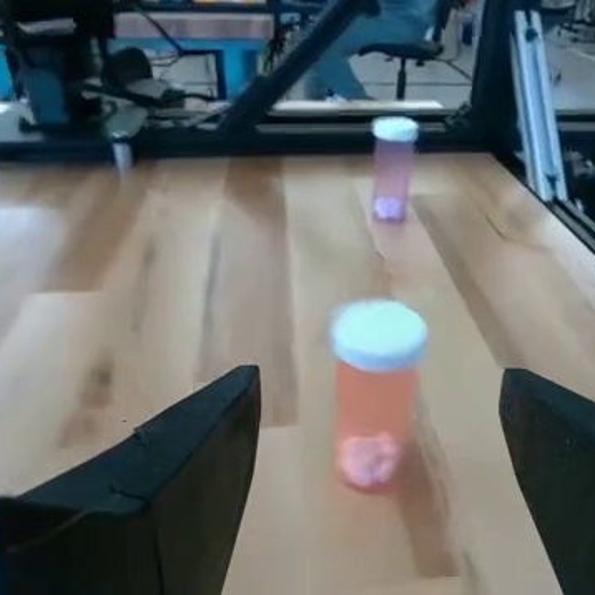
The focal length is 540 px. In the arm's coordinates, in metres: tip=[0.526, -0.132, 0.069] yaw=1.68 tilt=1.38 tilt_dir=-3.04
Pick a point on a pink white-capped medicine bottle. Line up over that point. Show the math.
Pink white-capped medicine bottle: at (378, 328)
Going straight down, the gripper lands: below the picture
Gap right in the picture: about 0.001 m
Gap up in the picture: about 0.045 m
Picture right, in the arm's axes = (cos(yaw), sin(yaw)) = (cos(1.68), sin(1.68)) = (-0.109, 0.994)
Picture up, in the arm's axes = (-sin(yaw), cos(yaw)) = (-0.994, -0.109)
Move = gap right * picture right + gap up * picture up = 0.001 * (-0.109, 0.994) + 0.045 * (-0.994, -0.109) = (-0.045, -0.004) m
New position = tip + move = (0.526, -0.132) + (-0.045, -0.004) = (0.481, -0.136) m
Distance to move = sqrt((-0.045)^2 + (-0.004)^2) = 0.045 m
Lined up before moving (within 0.02 m)? 0.045 >= 0.02, so no
